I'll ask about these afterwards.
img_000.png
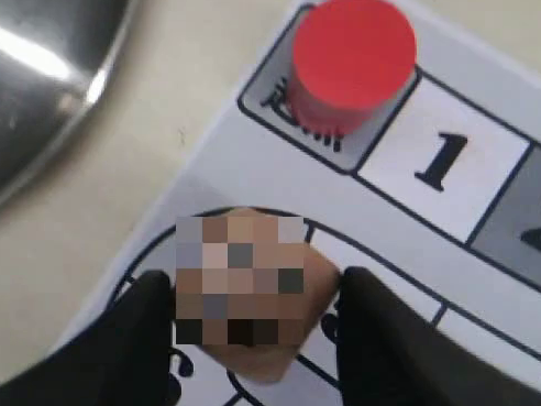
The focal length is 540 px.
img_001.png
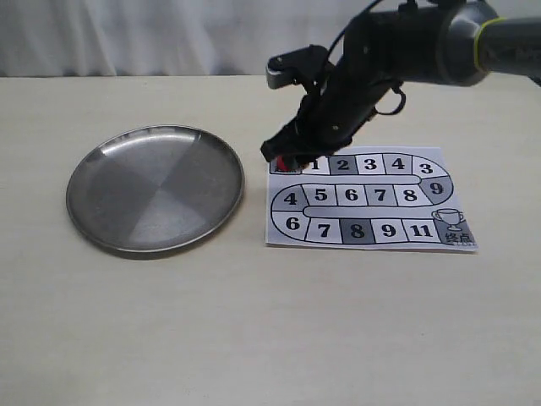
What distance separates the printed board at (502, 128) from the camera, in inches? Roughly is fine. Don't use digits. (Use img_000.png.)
Eight inches

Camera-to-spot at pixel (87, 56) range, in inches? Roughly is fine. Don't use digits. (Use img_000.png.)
Eight inches

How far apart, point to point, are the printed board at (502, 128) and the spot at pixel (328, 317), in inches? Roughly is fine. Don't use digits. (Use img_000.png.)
Four inches

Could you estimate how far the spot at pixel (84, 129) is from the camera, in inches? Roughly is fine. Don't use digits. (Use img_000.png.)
Eight inches

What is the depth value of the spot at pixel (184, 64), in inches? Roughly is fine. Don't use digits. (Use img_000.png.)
Eight inches

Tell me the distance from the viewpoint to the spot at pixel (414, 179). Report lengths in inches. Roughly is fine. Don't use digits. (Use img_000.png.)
Eight inches

